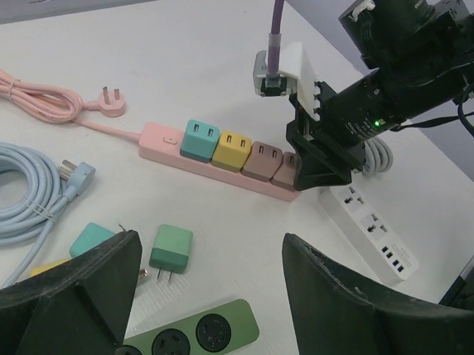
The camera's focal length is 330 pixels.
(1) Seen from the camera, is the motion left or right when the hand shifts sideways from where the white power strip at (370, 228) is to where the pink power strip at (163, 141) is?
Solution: left
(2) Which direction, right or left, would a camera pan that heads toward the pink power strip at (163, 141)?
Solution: left
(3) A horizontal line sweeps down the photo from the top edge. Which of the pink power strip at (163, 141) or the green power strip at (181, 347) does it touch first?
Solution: the pink power strip
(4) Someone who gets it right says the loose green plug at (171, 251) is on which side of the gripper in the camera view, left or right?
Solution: left
